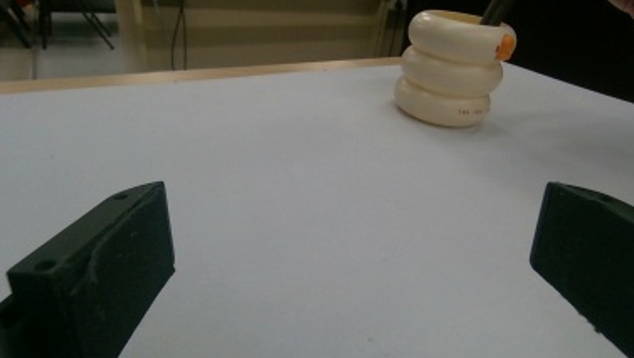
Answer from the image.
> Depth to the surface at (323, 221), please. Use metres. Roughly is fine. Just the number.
0.23
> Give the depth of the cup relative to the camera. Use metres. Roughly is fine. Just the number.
0.35
